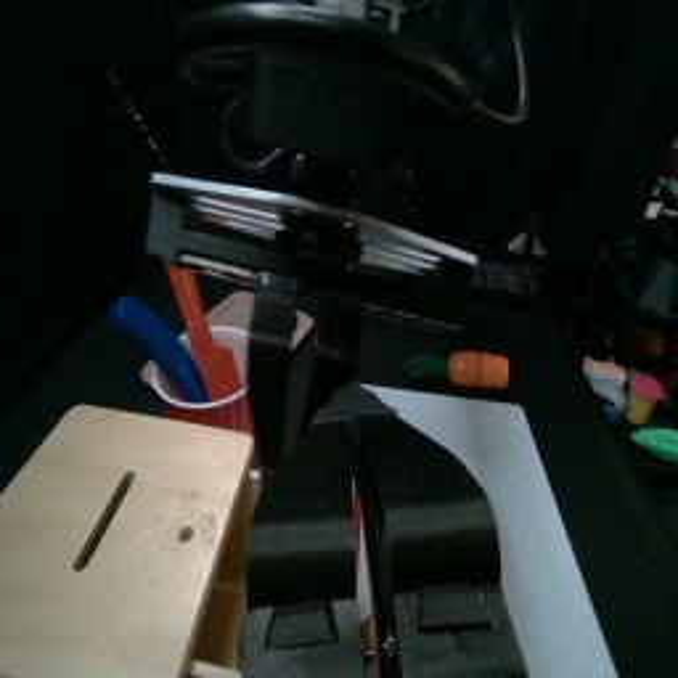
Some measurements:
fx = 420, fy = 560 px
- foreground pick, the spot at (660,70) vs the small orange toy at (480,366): the small orange toy at (480,366)
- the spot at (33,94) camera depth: 17 inches
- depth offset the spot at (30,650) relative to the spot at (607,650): -4 inches
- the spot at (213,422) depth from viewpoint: 11 inches
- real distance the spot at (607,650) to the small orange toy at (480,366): 8 inches
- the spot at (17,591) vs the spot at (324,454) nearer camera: the spot at (324,454)
